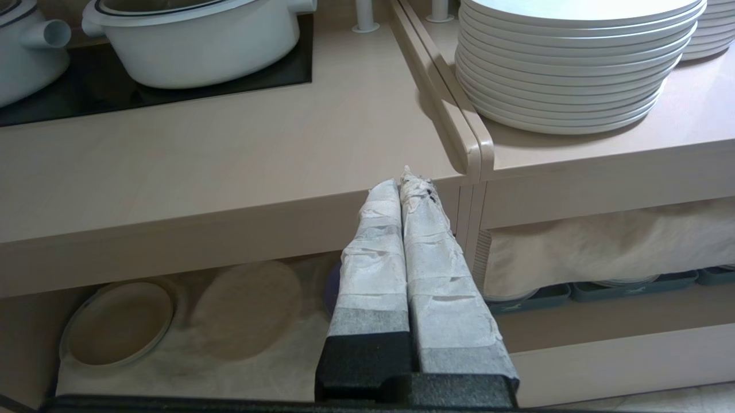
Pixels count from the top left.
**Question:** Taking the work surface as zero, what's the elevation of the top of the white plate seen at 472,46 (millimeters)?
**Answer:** about 85 millimetres

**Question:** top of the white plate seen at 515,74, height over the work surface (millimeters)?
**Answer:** about 72 millimetres

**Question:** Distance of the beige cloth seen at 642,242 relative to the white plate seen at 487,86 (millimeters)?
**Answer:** about 459 millimetres

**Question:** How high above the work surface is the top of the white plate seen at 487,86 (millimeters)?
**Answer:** about 52 millimetres

